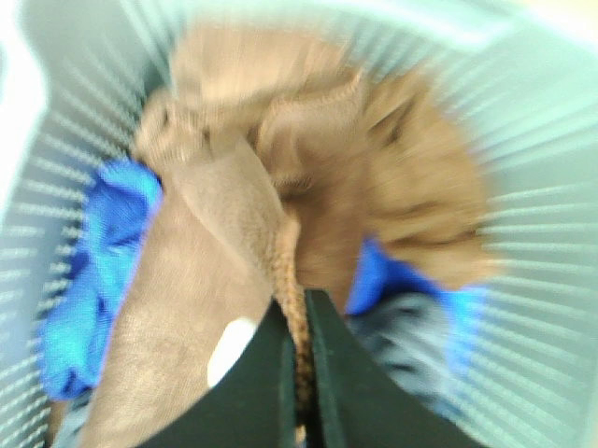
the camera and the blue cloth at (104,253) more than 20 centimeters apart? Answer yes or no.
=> yes
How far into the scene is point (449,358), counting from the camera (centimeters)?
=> ~31.1 centimeters
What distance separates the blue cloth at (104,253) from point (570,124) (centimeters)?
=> ~26.9 centimeters
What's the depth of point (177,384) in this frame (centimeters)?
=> ~25.3 centimeters
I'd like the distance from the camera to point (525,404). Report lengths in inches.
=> ~9.0 inches
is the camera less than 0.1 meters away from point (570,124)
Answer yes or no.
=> no
